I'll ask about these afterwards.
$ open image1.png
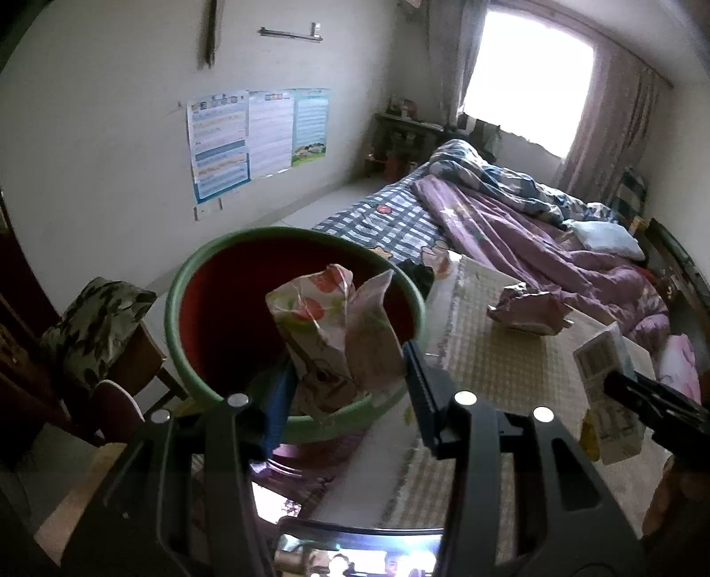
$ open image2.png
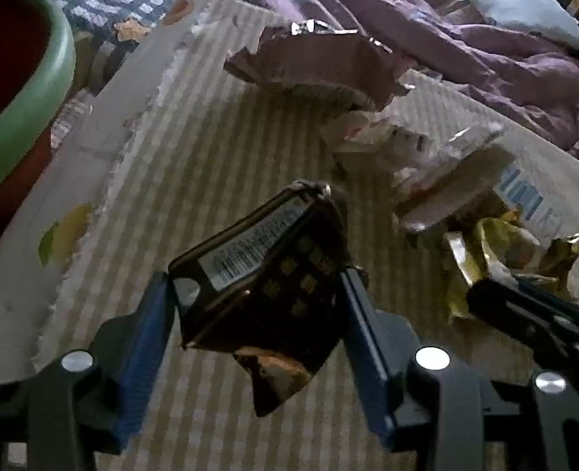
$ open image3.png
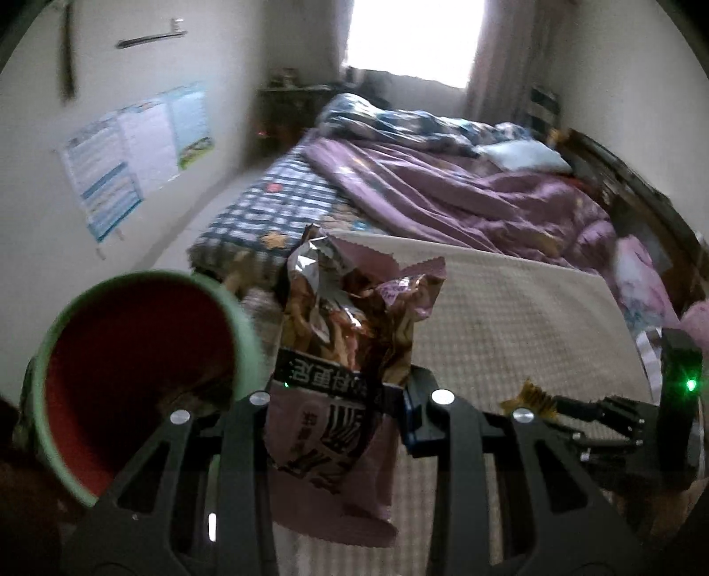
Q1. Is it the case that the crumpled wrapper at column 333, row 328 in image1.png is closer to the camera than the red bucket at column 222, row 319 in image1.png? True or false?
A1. True.

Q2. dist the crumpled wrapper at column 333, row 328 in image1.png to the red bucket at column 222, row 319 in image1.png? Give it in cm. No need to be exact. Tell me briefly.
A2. That's roughly 25 centimetres.

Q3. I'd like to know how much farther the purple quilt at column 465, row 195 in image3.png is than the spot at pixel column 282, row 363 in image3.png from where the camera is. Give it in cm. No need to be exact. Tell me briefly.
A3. Around 93 centimetres, I think.

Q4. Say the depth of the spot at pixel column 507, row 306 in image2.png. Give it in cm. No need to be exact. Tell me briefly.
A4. About 15 centimetres from the camera.

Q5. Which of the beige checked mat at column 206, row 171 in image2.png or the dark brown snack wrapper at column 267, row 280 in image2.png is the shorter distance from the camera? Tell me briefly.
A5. That's the dark brown snack wrapper.

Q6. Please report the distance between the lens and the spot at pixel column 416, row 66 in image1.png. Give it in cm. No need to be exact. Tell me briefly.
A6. Roughly 217 centimetres from the viewpoint.

